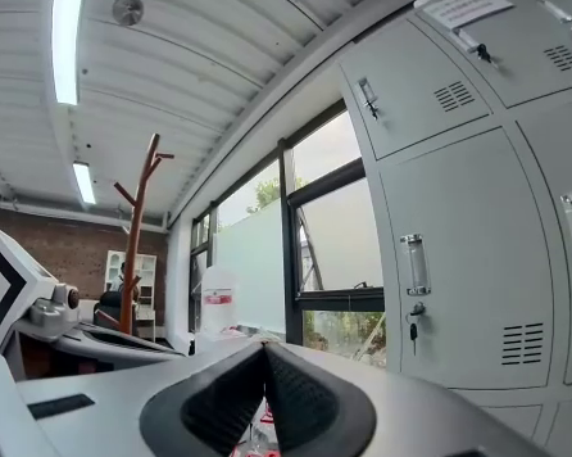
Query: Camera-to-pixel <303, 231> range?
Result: approximately 5.3 ft
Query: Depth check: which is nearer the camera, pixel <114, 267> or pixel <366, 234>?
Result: pixel <366, 234>
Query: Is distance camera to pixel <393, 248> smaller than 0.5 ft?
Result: nope
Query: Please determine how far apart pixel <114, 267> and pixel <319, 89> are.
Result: approximately 14.4 ft
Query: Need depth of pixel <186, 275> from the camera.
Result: approximately 10.9 ft
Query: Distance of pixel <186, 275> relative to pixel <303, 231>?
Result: approximately 9.1 ft
